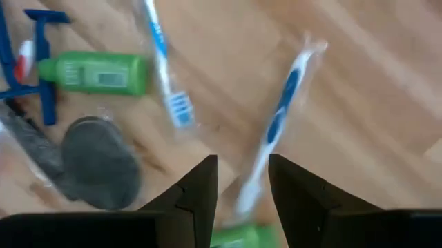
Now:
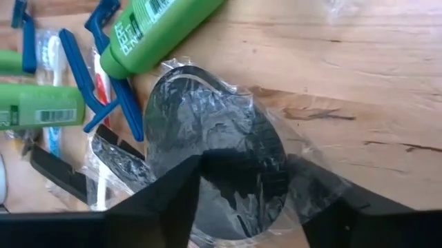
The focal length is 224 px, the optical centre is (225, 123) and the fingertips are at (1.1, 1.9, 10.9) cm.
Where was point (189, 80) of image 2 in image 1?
[108, 130]
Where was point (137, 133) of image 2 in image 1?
[48, 120]
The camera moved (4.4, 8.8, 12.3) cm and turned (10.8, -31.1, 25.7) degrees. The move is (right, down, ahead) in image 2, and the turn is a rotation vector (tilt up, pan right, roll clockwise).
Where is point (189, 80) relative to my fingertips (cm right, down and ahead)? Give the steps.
Same point in image 1: (108, 130)
Lens distortion: small
Without the rotation = (108, 130) rotated by (-10.8, 31.1, -25.7) degrees = (256, 191)
Shift in y = 191 - 80 = 111 px
Pixels from centre = 191 - 123 = 68 px
Depth = (focal length · move down - pixels from centre · move ahead) / shift = (224 · 8.8 - 68 · 12.3) / 111 = (1971.2 - 836.4) / 111 = 1134.8 / 111 = 10.2 cm
Right of the camera = (x - centre x) · depth / focal length = (189 - 225) · 10.2 / 224 = -1.6 cm
Down from the camera = (y - centre y) · depth / focal length = (80 - 123) · 10.2 / 224 = -2.0 cm
Offset = (right, down, depth) - fingertips = (-1.6, -2.0, 10.2) - (1.1, 1.9, 10.9) = (-2.7, -3.9, -0.7) cm
Between the fingers? no
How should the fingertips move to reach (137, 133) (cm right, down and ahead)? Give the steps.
Same point in image 1: (48, 120)
Lens distortion: small
Without the rotation = (48, 120) rotated by (-10.8, 31.1, -25.7) degrees = (212, 198)
Shift in x = 212 - 137 = 75 px
Pixels from centre = 212 - 225 = -13 px
Depth = (focal length · move right - pixels from centre · move ahead) / shift = (224 · 4.4 - (-13) · 12.3) / 75 = (985.6 - (-159.9)) / 75 = 1145.5 / 75 = 15.3 cm
Right of the camera = (x - centre x) · depth / focal length = (137 - 225) · 15.3 / 224 = -6.0 cm
Down from the camera = (y - centre y) · depth / focal length = (133 - 123) · 15.3 / 224 = 0.7 cm
Offset = (right, down, depth) - fingertips = (-6.0, 0.7, 15.3) - (1.1, 1.9, 10.9) = (-7.1, -1.2, 4.4) cm
Between the fingers? no
